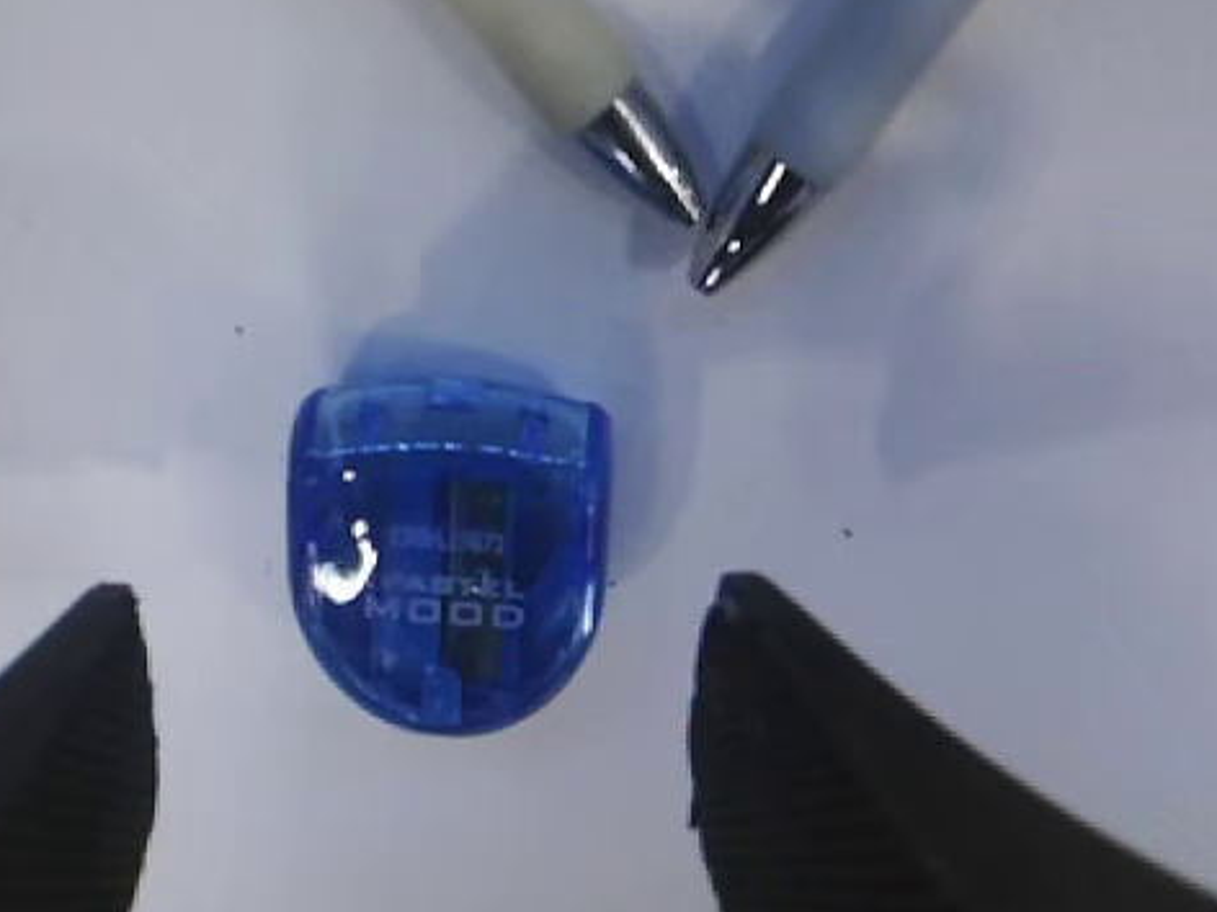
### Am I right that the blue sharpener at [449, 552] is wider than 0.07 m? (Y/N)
N

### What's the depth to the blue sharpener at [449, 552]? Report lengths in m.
0.139 m

